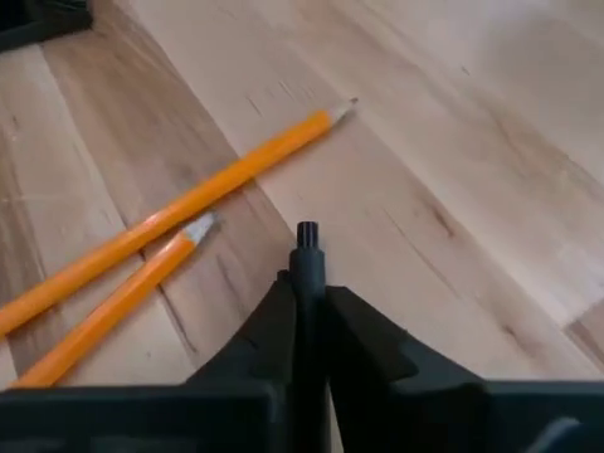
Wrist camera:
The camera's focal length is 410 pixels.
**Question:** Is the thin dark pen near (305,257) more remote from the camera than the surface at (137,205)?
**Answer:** No

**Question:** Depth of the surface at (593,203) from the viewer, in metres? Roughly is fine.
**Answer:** 0.13 m, roughly.

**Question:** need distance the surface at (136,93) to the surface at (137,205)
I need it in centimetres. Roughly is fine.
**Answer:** It's about 5 cm.

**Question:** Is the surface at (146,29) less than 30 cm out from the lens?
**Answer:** Yes

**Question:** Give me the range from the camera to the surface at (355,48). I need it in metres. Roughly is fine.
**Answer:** The depth is 0.16 m.

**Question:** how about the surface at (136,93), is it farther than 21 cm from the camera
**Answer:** No

